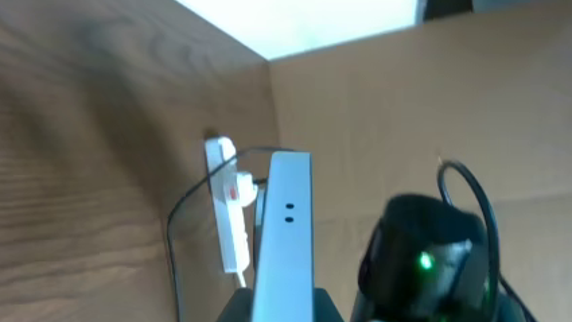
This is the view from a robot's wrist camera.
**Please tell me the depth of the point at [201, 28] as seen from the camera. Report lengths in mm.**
727 mm

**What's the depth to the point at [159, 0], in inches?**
23.6 in

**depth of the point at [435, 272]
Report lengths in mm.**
258 mm

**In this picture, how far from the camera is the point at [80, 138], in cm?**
40.5 cm

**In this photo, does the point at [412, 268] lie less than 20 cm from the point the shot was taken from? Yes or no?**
no

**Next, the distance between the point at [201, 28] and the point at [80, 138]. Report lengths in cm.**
38.2 cm

